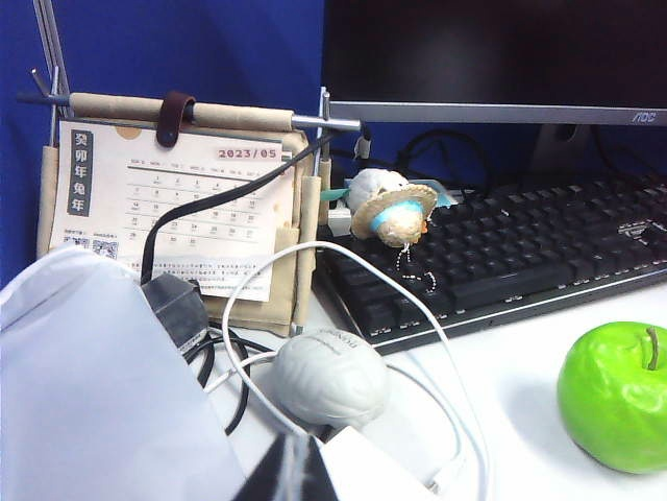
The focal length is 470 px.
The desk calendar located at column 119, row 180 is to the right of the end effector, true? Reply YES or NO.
NO.
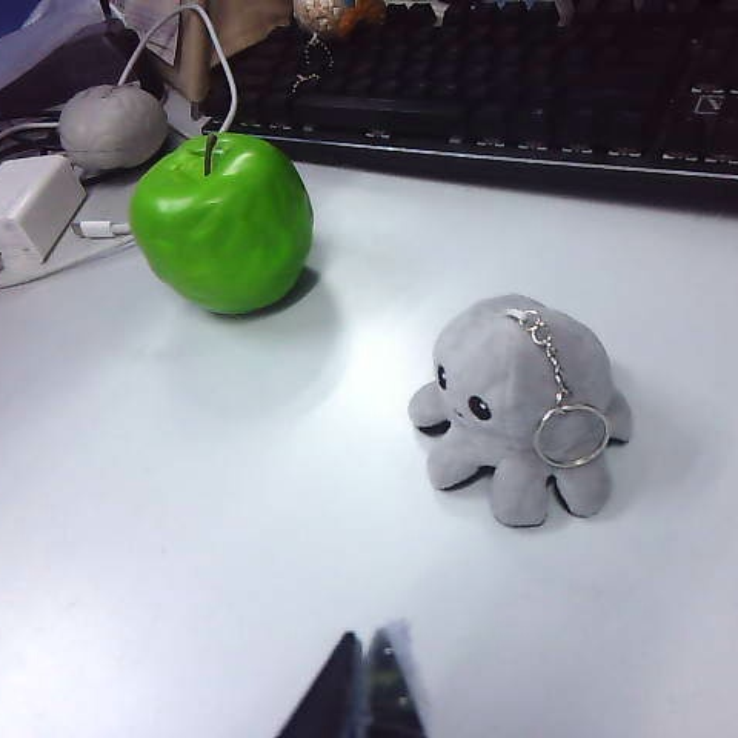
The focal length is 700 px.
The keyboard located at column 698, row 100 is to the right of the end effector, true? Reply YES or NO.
YES.
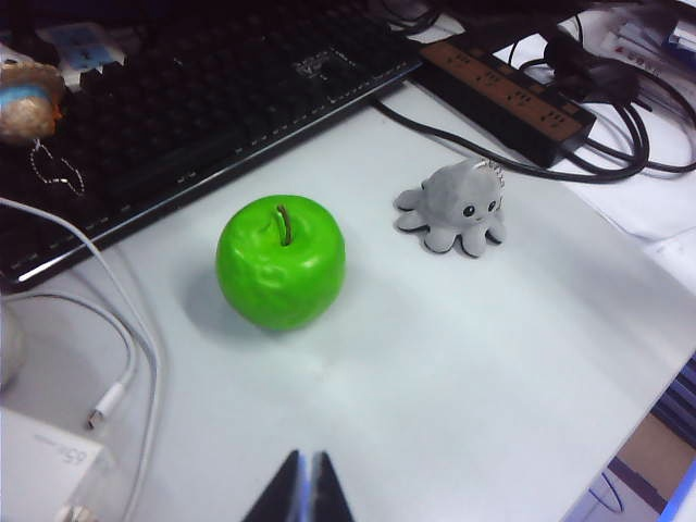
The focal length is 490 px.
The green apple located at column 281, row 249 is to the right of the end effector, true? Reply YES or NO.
NO.
